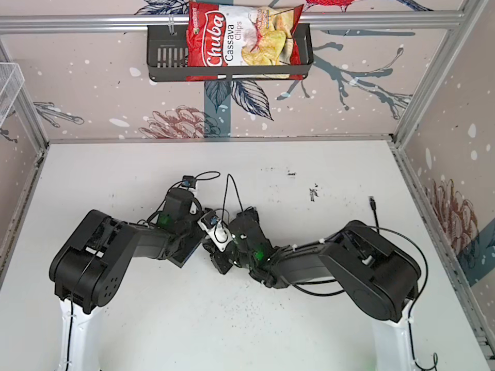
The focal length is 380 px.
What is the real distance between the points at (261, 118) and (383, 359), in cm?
80.2
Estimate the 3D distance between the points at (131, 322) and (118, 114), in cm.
65.5
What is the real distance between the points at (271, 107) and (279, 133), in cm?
10.5
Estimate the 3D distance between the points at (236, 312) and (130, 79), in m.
0.718
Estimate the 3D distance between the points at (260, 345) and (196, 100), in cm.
72.5
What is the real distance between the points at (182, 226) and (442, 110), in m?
0.807
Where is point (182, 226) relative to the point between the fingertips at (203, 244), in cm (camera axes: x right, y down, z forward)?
-4.9, -6.0, -8.8
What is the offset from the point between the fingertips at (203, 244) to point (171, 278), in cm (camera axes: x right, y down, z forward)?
-8.1, 7.5, -4.9
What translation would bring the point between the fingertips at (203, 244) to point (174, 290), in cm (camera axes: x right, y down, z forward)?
-7.0, 9.9, -6.9
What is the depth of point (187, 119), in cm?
124.5
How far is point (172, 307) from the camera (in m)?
0.880
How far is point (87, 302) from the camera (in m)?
0.539
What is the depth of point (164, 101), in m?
1.195
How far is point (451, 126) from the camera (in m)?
1.018
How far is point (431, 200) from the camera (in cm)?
112.9
